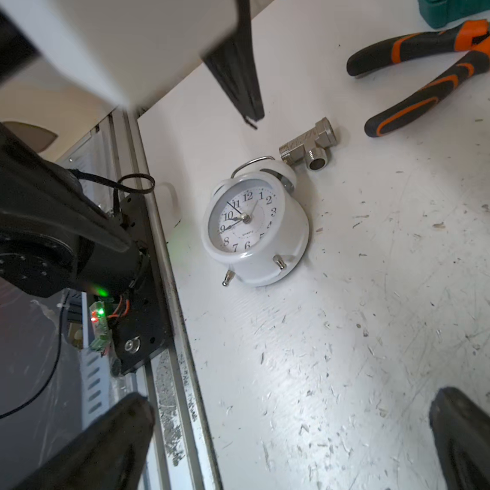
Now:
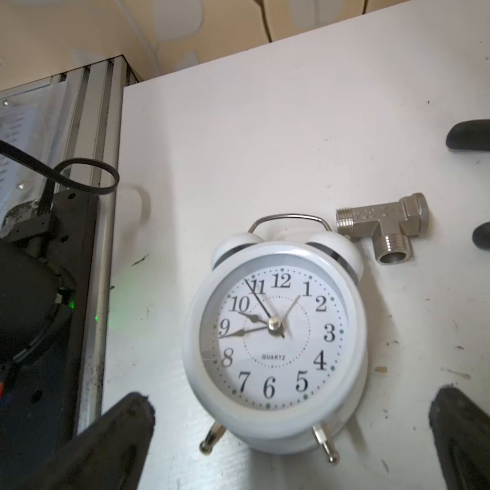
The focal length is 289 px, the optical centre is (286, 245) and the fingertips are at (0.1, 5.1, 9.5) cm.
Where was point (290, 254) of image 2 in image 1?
[247, 179]
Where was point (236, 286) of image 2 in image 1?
[225, 208]
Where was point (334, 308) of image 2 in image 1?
[275, 199]
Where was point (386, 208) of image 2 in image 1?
[307, 135]
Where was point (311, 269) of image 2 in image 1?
[261, 184]
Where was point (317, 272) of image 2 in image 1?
[264, 184]
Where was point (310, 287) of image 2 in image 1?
[262, 194]
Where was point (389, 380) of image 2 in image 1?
[323, 234]
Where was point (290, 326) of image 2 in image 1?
[254, 216]
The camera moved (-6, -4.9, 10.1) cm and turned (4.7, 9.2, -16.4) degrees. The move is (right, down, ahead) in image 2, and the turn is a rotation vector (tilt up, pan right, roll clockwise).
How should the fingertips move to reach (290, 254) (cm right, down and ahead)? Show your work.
In image 1: (247, 179)
Lens distortion: small
Without the rotation = (247, 179) rotated by (-4.7, -9.2, 16.4) degrees = (217, 187)
Parallax in x = 217 - 290 = -73 px
Pixels from centre = 217 - 286 = -69 px
Depth = (focal length · move right - pixels from centre · move ahead) / parallax = (289 · (-6) - (-69) · 10.1) / (-73) = (-1734 - (-696.9)) / (-73) = -1037.1 / (-73) = 14.2 cm
Right of the camera = (x - centre x) · depth / focal length = (290 - 286) · 14.2 / 289 = 0.2 cm
Down from the camera = (y - centre y) · depth / focal length = (254 - 245) · 14.2 / 289 = 0.4 cm
Offset = (right, down, depth) - fingertips = (0.2, 0.4, 14.2) - (0.1, 5.1, 9.5) = (0.1, -4.7, 4.7) cm
Between the fingers? no
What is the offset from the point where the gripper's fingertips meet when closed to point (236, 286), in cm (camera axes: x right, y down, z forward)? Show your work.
In image 1: (225, 208)
Lens distortion: small, but non-square pixels can throw off triangulation
Estimated depth ≈ 14.2 cm
Right of the camera ≈ -2.5 cm
Down from the camera ≈ 1.8 cm
Offset = (right, down, depth) - fingertips = (-2.5, 1.8, 14.2) - (0.1, 5.1, 9.5) = (-2.6, -3.3, 4.7) cm
Between the fingers? no
